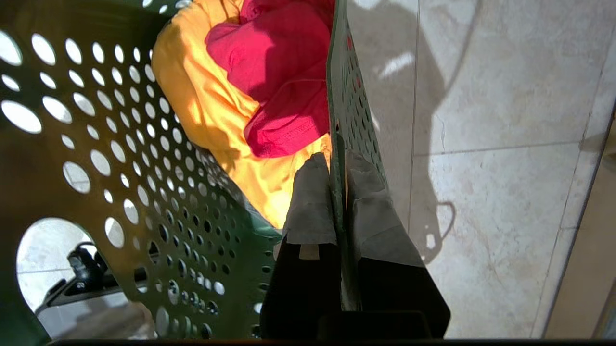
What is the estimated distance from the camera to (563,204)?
2.192 feet

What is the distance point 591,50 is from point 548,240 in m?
0.406

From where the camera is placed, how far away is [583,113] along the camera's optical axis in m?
0.594

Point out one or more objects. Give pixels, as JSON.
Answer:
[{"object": "yellow-orange garment", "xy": [202, 110]}]

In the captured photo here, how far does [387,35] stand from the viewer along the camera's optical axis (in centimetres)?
53.4

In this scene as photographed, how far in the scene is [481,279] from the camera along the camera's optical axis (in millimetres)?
744

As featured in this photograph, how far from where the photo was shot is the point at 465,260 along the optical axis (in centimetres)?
72.2

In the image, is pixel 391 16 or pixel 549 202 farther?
pixel 549 202

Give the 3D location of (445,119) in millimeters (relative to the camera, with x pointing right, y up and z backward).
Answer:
(260, 110, -596)

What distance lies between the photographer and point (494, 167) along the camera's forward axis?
63.4 cm

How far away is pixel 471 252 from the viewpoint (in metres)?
0.714

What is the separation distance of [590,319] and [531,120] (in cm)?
45.8

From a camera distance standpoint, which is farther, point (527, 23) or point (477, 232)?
point (477, 232)

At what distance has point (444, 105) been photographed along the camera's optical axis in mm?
586

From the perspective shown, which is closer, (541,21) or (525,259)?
(541,21)

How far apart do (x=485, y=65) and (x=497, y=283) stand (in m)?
0.519

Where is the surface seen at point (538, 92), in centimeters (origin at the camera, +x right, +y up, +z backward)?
(42.8, 15.9, -57.8)

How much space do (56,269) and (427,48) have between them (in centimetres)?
92.2
